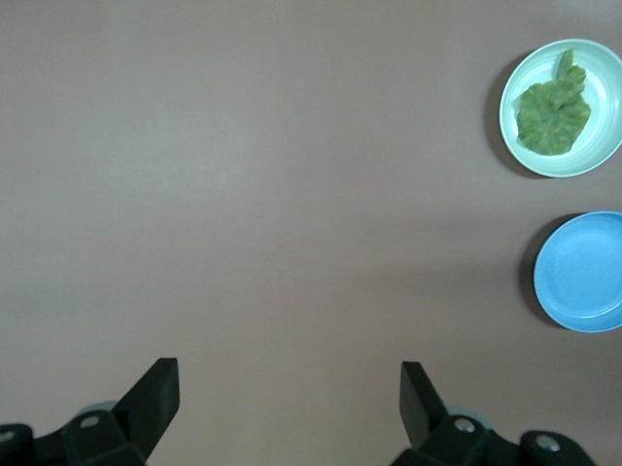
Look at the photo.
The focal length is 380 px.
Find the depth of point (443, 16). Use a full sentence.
In camera coordinates, point (443, 16) has a depth of 57 cm.
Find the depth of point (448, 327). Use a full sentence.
In camera coordinates, point (448, 327) has a depth of 63 cm.
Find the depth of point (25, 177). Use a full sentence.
In camera coordinates, point (25, 177) has a depth of 61 cm.
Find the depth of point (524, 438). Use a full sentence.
In camera coordinates, point (524, 438) has a depth of 10 cm.
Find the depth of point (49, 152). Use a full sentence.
In camera coordinates, point (49, 152) has a depth of 60 cm.
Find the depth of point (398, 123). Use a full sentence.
In camera coordinates, point (398, 123) has a depth of 59 cm.
